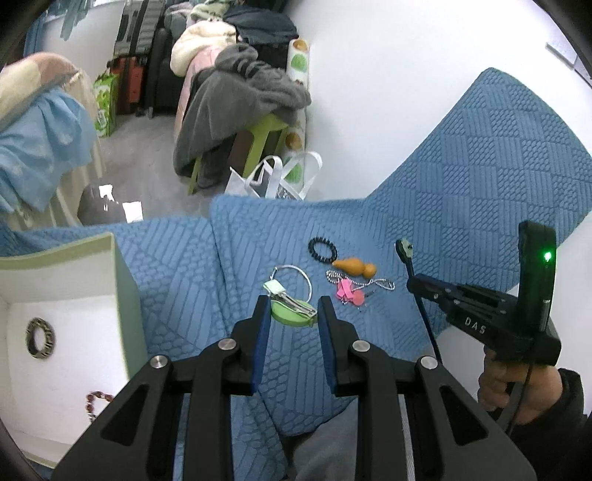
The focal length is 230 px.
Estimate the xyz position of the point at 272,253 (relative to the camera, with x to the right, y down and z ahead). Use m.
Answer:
(-0.031, 0.014, 0.328)

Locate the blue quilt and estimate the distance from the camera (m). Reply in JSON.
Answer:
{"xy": [185, 266], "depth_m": 0.259}

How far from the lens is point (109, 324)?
175mm

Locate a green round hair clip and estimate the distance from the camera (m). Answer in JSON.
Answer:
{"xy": [291, 312], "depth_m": 0.123}

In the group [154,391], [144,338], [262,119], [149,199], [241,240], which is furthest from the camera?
[149,199]

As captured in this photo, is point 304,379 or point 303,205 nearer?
point 304,379

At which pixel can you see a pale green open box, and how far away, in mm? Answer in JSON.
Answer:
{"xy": [122, 281], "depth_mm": 138}

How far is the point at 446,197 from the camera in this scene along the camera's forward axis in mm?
364

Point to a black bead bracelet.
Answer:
(323, 249)

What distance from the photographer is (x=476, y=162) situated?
30.3cm

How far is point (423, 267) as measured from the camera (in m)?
0.405

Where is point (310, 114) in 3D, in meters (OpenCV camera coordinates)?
(0.070, -0.523, 0.815)

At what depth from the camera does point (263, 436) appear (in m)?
0.171

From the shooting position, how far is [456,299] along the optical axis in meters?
0.158

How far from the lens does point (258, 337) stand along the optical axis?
3.36 inches

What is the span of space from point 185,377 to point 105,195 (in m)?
0.995

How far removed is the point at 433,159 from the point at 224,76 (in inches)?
24.90

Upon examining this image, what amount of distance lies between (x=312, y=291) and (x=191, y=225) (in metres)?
0.197

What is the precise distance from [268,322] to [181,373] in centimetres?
5.3

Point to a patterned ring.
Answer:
(40, 338)

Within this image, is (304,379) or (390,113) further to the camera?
(390,113)

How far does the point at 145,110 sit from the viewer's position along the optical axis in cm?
107.2
